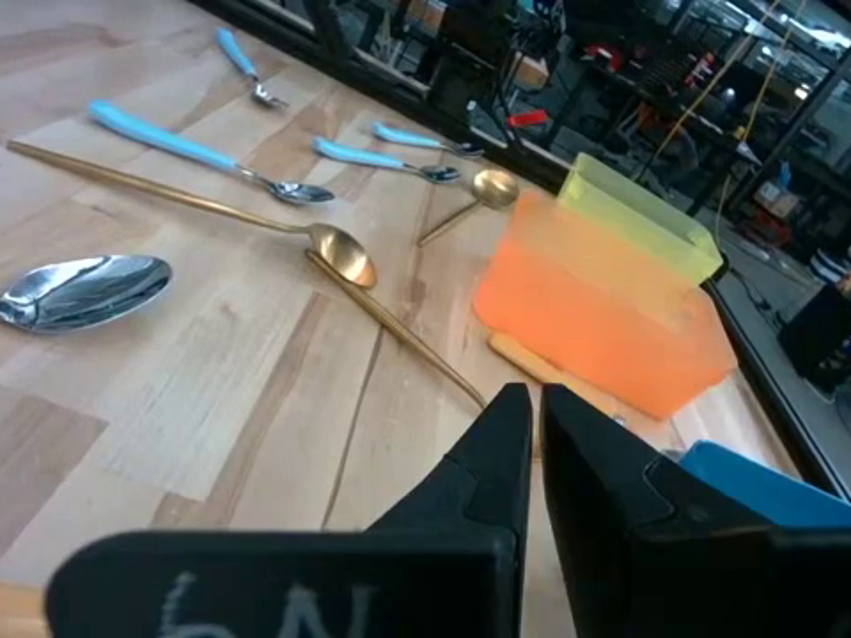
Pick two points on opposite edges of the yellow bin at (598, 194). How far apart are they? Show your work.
Real size ≈ 18.3 cm
Edges: (570, 176), (718, 266)
Size in pixels = sqrt((718 - 570)^2 + (266 - 176)^2) = 173 px
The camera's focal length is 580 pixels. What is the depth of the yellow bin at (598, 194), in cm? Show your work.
Depth = focal length * real size / size in pixels = 580 * 18.3 / 173 = 61.4 cm
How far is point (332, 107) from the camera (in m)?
0.497
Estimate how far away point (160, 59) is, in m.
0.409
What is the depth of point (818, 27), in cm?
376.0
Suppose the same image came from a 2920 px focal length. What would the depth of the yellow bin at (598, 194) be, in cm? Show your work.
Depth = focal length * real size / size in pixels = 2920 * 18.3 / 173 = 308.9 cm
